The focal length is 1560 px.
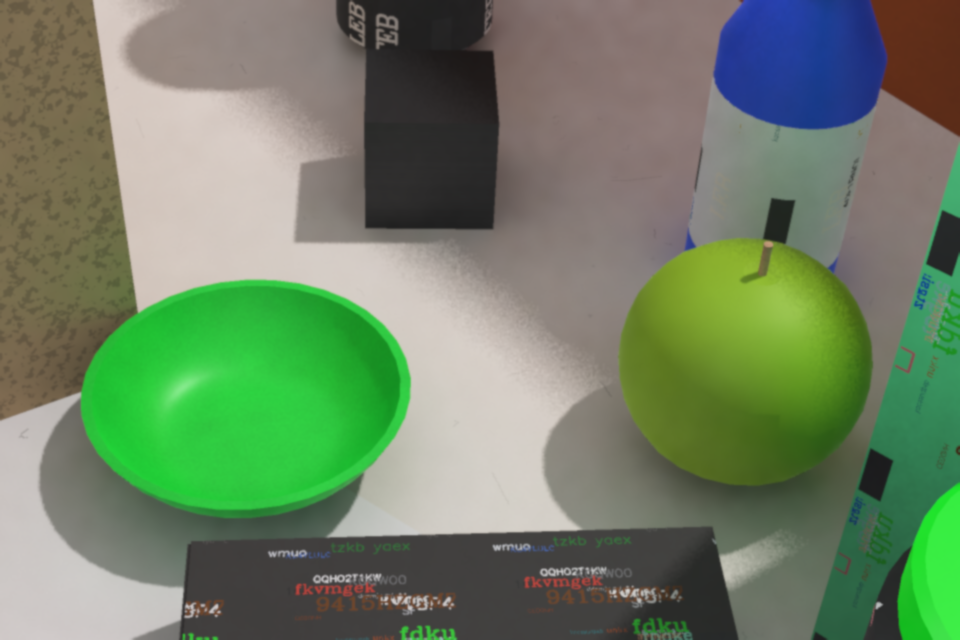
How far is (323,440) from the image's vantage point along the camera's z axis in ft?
1.484

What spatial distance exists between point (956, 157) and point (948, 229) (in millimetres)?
17

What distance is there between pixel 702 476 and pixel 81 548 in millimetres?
172

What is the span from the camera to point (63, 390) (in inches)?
18.29

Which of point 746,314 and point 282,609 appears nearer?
point 282,609

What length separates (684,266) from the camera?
0.431 meters

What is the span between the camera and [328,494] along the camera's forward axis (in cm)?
41.6

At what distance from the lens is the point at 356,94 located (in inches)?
23.35

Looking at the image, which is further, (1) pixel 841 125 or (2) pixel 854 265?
(2) pixel 854 265

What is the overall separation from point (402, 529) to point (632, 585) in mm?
77

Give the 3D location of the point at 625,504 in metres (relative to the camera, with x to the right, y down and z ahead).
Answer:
(0.041, 0.053, 0.445)

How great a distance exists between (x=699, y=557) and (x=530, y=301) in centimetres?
13.9

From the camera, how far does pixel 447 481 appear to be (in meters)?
0.449

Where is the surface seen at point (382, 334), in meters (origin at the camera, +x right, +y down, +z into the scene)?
(-0.029, 0.004, 0.457)

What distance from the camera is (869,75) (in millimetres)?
454

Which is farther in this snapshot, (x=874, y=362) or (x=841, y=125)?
(x=874, y=362)

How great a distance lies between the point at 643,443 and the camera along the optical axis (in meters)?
0.463
